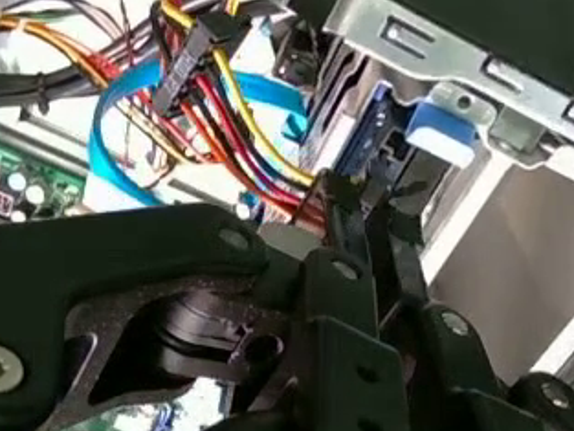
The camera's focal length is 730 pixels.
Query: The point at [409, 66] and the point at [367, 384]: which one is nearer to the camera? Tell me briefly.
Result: The point at [367, 384].
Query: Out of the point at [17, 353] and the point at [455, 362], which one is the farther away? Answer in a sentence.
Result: The point at [455, 362] is farther.
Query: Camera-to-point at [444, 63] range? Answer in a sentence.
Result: It's about 6.5 in away.
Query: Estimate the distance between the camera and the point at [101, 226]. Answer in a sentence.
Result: The camera is 3.9 in from the point at [101, 226].
